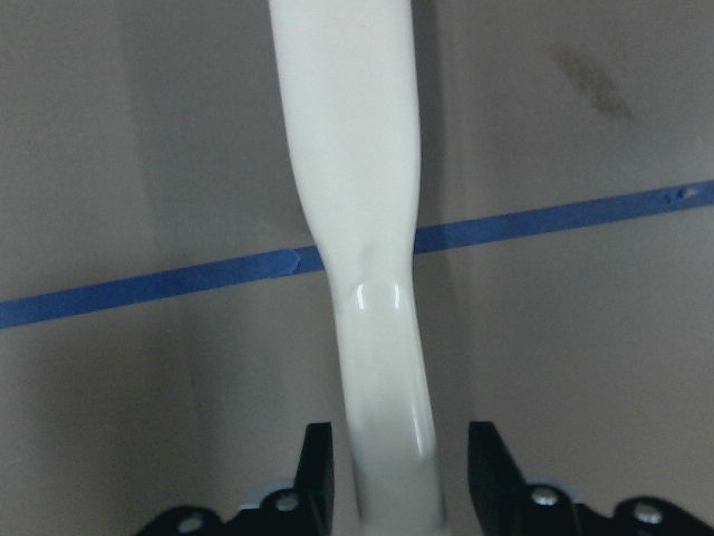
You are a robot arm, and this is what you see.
measured depth of the surface at (450, 413) (cm):
21.0
camera distance difference the surface at (566, 295) vs the surface at (397, 64) (cm):
6.8
camera-to-surface at (151, 341) distance (cm):
19.7
more remote of the surface at (338, 216) and the surface at (438, 66):
surface at (438, 66)
measured distance the surface at (98, 144) to the surface at (438, 66) (cm):
12.8
depth reading for the surface at (98, 144) (cm):
18.7
distance between the surface at (151, 341) and the surface at (450, 413) (cm):
12.1
the surface at (397, 64) distance from the surface at (566, 295) (cm):
11.9
